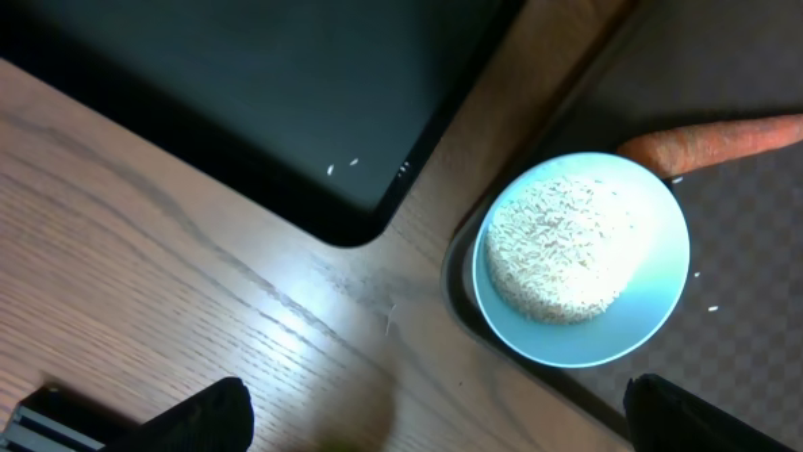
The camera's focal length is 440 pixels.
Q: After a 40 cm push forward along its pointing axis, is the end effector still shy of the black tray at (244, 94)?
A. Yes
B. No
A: B
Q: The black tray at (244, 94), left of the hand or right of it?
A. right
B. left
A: B
